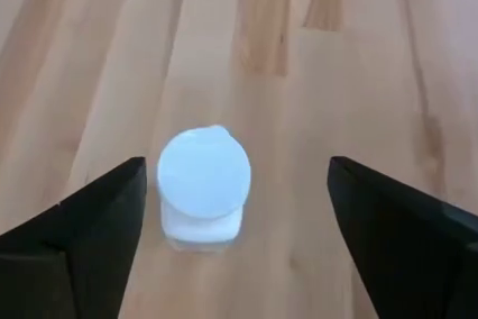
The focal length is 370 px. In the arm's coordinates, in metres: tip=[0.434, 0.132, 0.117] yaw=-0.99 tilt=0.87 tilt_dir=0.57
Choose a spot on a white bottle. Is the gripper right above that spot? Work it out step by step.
White bottle: at (203, 166)
Spot straight below the gripper: (237, 212)
Error right in the image ≈ -0.013 m
Error up in the image ≈ 0.018 m
Image right, in the arm's axes = (cos(yaw), sin(yaw)) = (cos(-0.99), sin(-0.99)) = (0.549, -0.836)
Image up, in the arm's axes = (-sin(yaw), cos(yaw)) = (0.836, 0.549)
Move = error right × image right + error up × image up = -0.013 × (0.549, -0.836) + 0.018 × (0.836, 0.549) = (0.008, 0.021) m
New position = tip + move = (0.434, 0.132) + (0.008, 0.021) = (0.442, 0.153) m
Distance to move = √(0.008² + 0.021²) = 0.022 m
Lined up (within 0.02 m)? 0.022 ≥ 0.02, so no
